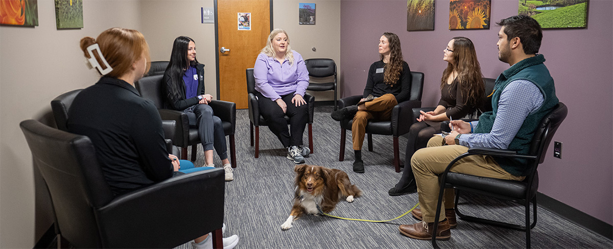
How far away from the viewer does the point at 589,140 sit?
8.91 ft

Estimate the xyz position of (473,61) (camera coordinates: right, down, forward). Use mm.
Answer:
(1258, -474, 3342)

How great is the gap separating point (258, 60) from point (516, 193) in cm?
291

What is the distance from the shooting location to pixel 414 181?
335 centimetres

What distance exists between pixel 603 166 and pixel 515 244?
2.38ft

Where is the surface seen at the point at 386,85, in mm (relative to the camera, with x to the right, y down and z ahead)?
(769, -369, 4250)

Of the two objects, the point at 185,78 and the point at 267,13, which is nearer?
the point at 185,78

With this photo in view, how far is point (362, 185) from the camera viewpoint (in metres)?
3.56

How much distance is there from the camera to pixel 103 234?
158 centimetres

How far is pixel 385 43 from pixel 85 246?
3.21m

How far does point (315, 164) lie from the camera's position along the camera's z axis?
13.6ft

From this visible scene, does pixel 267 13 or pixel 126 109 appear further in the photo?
pixel 267 13

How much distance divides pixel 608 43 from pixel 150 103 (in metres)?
2.50

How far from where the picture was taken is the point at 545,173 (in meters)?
3.06

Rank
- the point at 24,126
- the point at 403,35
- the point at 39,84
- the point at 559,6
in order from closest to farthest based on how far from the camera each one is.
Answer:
the point at 24,126, the point at 39,84, the point at 559,6, the point at 403,35

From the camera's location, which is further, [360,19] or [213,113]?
[360,19]

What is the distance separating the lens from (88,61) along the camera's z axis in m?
1.69

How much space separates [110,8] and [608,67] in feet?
13.2

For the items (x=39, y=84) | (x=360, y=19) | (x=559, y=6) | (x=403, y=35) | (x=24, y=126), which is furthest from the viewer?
(x=360, y=19)

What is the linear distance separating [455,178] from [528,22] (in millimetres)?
890

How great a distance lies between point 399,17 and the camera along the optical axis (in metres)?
5.35

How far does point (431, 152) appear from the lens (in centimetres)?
247

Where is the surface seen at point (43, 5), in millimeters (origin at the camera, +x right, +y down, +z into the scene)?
(-1370, -622, 2316)
